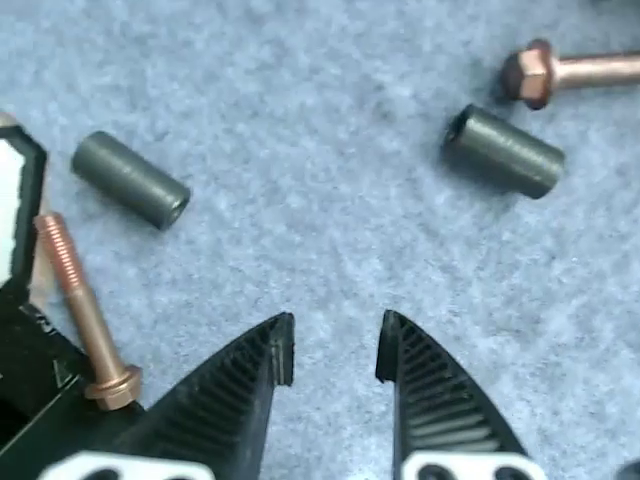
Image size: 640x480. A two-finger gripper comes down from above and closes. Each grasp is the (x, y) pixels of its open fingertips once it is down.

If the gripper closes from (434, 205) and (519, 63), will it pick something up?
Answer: No

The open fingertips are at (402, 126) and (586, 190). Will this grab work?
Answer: Yes

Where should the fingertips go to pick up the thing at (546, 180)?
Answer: [[417, 165], [582, 138]]

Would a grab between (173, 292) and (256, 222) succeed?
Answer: No

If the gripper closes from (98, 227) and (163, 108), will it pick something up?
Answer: Yes

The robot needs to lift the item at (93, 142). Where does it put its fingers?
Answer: [[112, 224], [172, 130]]

